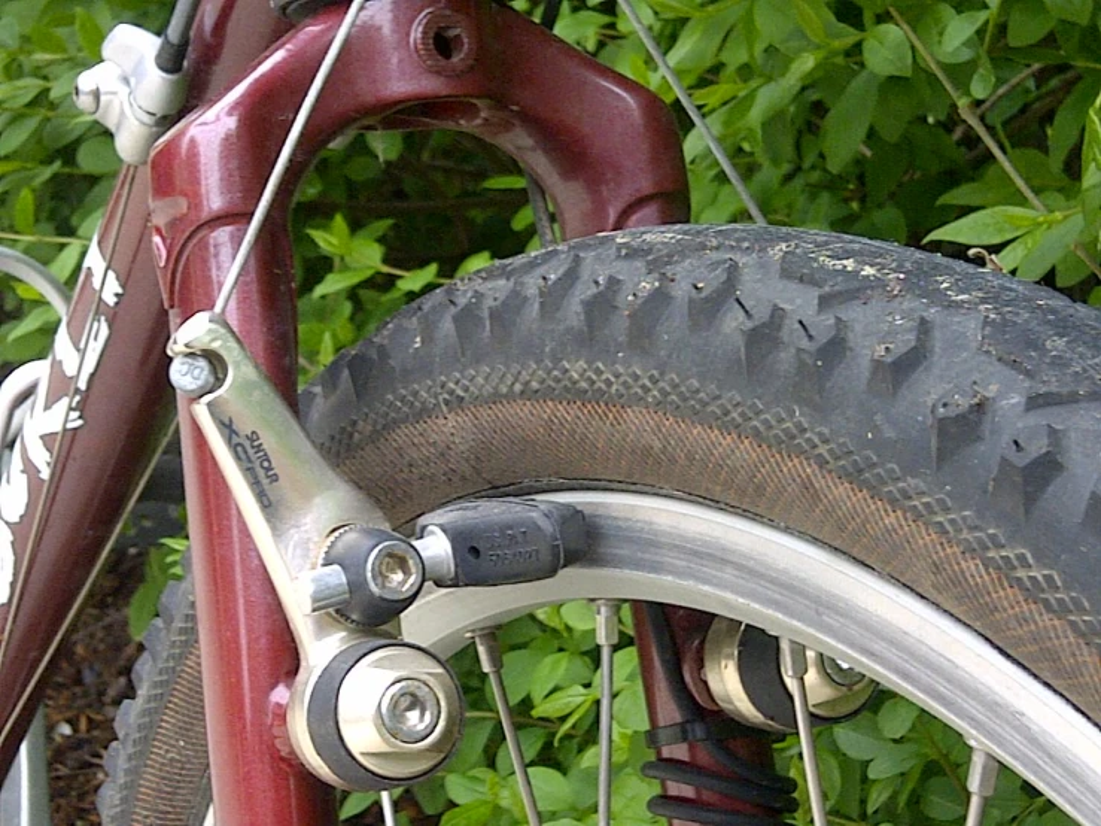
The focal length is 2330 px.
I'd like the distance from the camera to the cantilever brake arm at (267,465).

14.7 inches

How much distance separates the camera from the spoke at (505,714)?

17.3 inches

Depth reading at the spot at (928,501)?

13.1 inches

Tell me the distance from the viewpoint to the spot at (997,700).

13.0 inches

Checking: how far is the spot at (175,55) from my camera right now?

17.1 inches

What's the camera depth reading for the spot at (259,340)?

15.6 inches

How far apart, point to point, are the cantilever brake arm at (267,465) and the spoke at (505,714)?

3.5 inches

